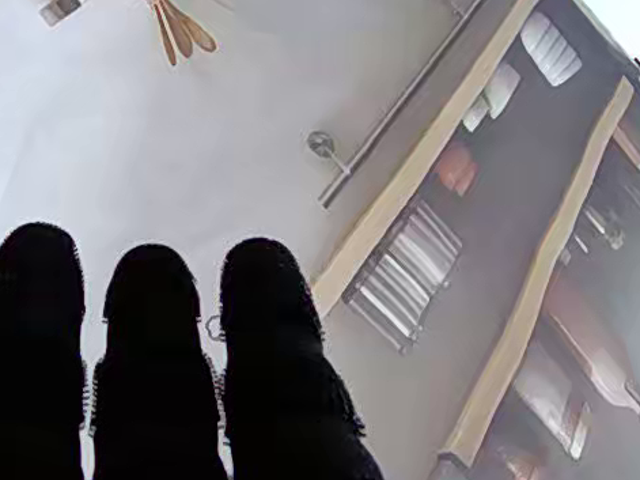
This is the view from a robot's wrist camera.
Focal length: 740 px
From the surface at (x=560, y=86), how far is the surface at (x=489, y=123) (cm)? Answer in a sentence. The Euclidean distance from the surface at (x=560, y=86) to the surface at (x=489, y=123) measures 20.4cm.
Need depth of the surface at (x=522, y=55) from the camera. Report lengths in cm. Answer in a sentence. The scene depth at the surface at (x=522, y=55) is 115.3cm.
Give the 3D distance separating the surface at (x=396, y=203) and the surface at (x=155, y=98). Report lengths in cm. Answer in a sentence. The estimated distance from the surface at (x=155, y=98) to the surface at (x=396, y=203) is 32.4cm.
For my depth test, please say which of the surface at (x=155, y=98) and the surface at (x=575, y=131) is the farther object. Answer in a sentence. Depth comparison of the surface at (x=155, y=98) and the surface at (x=575, y=131): the farther is the surface at (x=575, y=131).
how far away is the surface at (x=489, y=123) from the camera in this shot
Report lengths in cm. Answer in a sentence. The z-distance from the camera to the surface at (x=489, y=123) is 106.4cm.
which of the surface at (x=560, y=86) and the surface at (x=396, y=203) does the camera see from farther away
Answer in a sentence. Between the surface at (x=560, y=86) and the surface at (x=396, y=203), the object deeper in the scene is the surface at (x=560, y=86).
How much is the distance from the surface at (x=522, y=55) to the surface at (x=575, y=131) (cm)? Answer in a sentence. Going straight from the surface at (x=522, y=55) to the surface at (x=575, y=131) covers 14.1cm.
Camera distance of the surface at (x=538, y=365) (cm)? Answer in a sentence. The camera sees the surface at (x=538, y=365) at a depth of 99.9cm.
